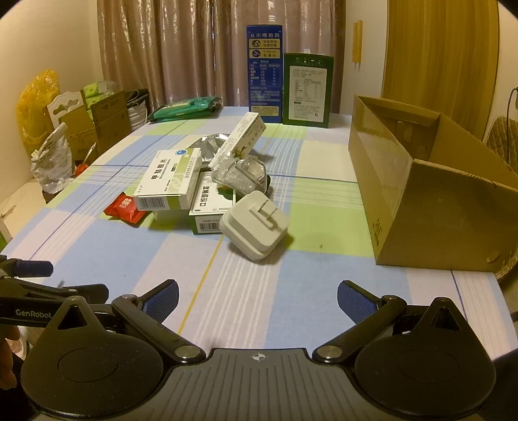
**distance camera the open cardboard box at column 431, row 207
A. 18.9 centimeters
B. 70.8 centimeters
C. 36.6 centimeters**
A.

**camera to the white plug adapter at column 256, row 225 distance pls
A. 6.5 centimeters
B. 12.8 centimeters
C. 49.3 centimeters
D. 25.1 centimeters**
D.

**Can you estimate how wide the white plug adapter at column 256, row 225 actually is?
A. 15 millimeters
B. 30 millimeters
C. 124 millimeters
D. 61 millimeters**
D.

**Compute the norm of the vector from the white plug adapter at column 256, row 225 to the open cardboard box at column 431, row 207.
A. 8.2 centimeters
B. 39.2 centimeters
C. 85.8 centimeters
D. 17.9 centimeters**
D.

